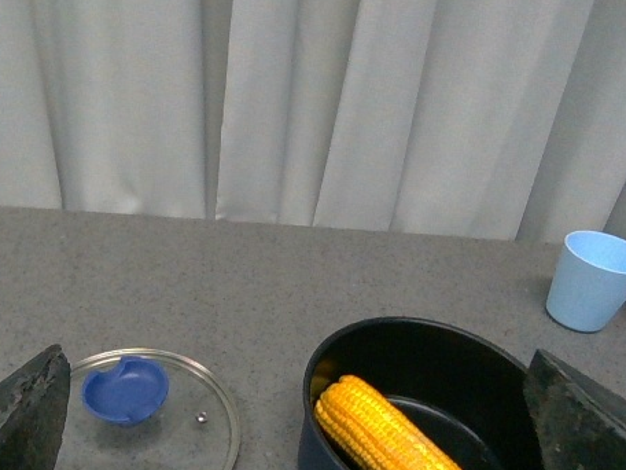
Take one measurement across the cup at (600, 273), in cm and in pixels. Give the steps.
True span ~ 10.4 cm
Edges: (582, 331), (613, 235)
Span in pixels = sqrt((613 - 582)**2 + (331 - 235)**2) = 101 px
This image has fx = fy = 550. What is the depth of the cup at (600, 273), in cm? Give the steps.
Distance = focal length * true span / span in pixels = 550 * 10.4 / 101 = 56.6 cm
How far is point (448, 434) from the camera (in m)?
0.43
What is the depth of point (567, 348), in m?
0.55
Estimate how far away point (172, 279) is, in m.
0.59
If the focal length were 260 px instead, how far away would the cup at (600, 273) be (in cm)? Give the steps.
Distance = focal length * true span / span in pixels = 260 * 10.4 / 101 = 26.8 cm
